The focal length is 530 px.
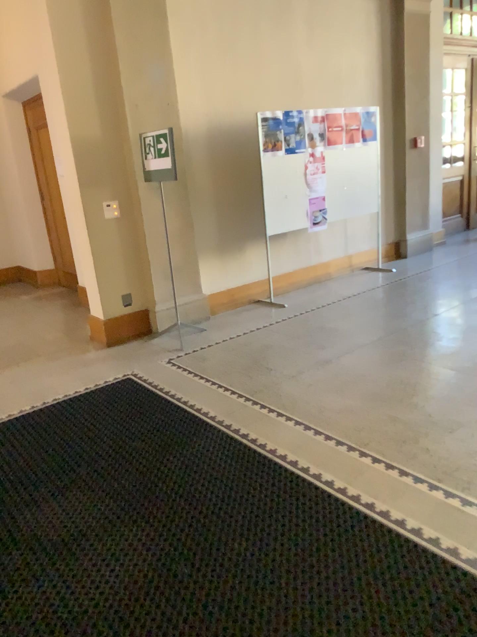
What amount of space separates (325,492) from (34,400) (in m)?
2.30

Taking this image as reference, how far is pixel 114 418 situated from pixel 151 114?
2712 mm

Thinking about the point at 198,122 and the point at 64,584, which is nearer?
the point at 64,584

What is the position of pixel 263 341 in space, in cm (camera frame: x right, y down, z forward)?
(22, 25, 454)

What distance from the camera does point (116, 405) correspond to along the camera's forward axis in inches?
142

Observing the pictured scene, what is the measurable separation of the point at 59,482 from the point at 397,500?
66.7 inches

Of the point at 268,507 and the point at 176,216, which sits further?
the point at 176,216

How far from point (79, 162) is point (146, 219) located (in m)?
0.75

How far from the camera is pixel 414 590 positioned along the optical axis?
1881 millimetres

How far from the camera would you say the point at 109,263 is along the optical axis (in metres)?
4.75

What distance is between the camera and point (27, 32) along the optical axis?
15.1 feet

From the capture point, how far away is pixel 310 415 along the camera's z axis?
3205mm

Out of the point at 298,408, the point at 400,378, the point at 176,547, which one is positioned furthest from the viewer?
the point at 400,378

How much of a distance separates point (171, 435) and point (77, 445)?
1.82 feet

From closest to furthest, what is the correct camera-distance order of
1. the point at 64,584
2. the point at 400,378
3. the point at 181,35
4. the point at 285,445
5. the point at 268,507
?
the point at 64,584 < the point at 268,507 < the point at 285,445 < the point at 400,378 < the point at 181,35

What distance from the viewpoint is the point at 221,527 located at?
231 centimetres

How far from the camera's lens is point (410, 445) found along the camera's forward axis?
277cm

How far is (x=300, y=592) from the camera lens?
1.92m

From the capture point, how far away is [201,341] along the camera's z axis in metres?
4.69

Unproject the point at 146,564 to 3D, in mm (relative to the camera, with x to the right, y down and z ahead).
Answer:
(-367, 1021, 2131)

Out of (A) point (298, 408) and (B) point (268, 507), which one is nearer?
(B) point (268, 507)

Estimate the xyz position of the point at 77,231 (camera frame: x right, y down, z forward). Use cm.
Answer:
(-141, -70, 463)

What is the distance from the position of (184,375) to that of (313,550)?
6.78 feet
